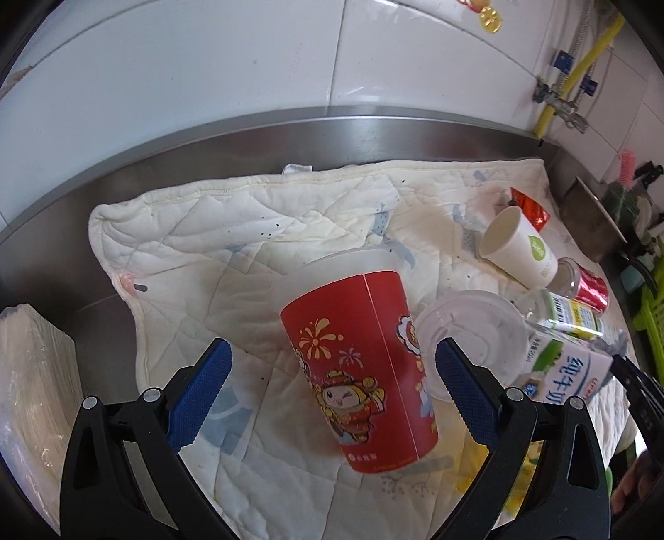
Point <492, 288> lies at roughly 0.238 m from the camera.
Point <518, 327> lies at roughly 0.141 m from the camera.
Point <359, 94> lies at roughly 0.183 m from the camera.
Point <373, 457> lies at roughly 0.103 m from the camera.
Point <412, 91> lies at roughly 0.199 m from the camera.
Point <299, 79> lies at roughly 0.152 m from the camera.
